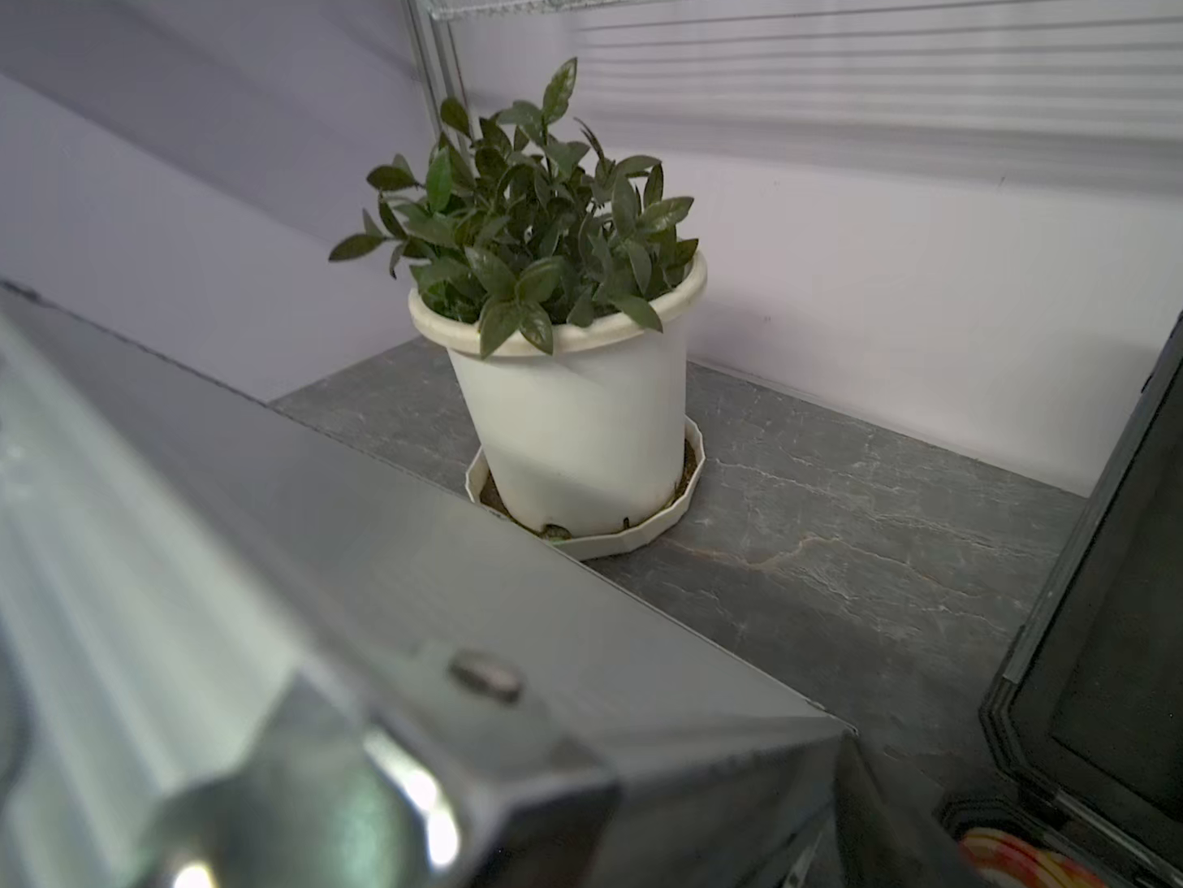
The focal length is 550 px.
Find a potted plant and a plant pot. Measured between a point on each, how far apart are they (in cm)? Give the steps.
Potted plant: at (555, 270), depth ≈ 23.5 cm
Plant pot: at (577, 417), depth ≈ 27.2 cm
Difference across the image ≈ 5.6 cm
Depth difference = 27.2 - 23.5 = 3.7 cm
Straight-line distance = √(difference across the image² + depth difference²) = √(5.6² + 3.7²) = 6.7 cm
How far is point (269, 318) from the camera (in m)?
0.539
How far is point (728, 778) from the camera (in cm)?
6.2
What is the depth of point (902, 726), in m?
0.239
